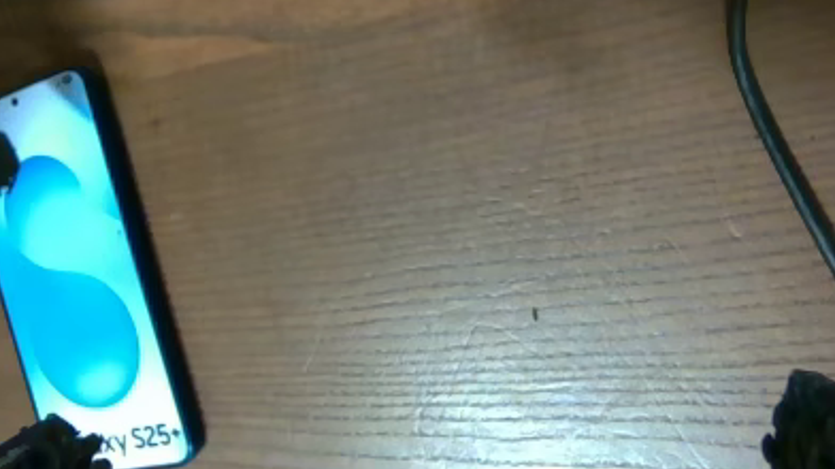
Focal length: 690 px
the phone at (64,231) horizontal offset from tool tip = 0.13 metres to the left
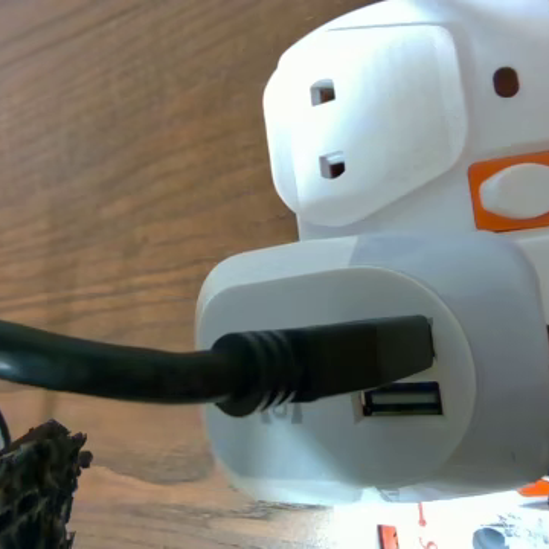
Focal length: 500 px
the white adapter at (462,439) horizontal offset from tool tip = 0.03 metres to the right
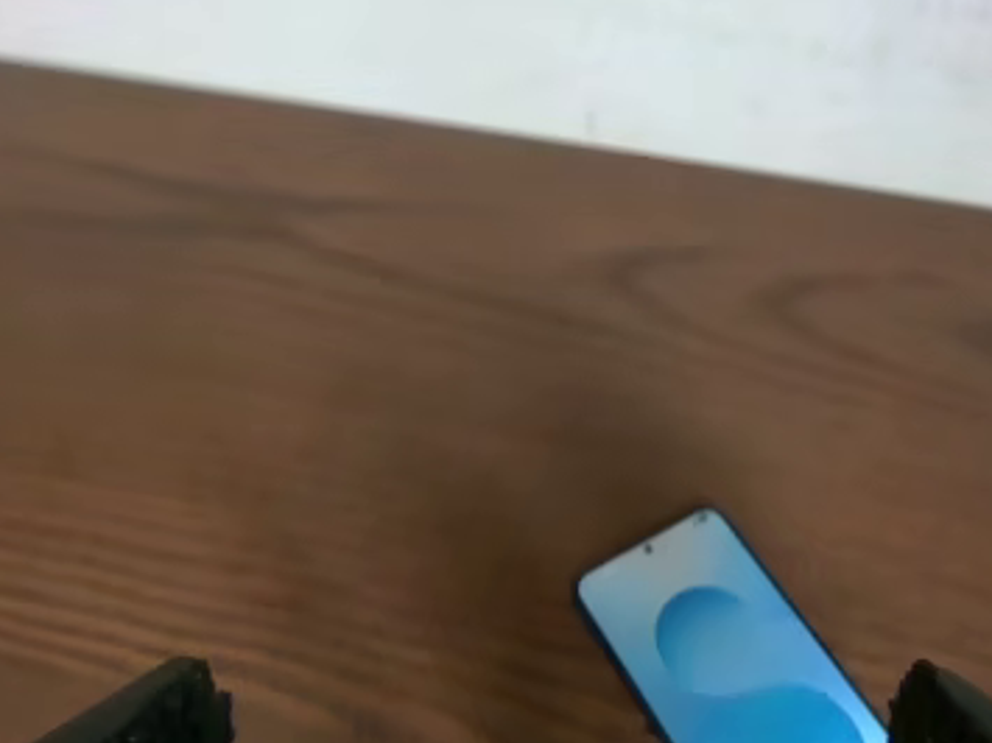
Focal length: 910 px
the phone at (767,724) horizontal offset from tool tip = 0.08 metres to the right
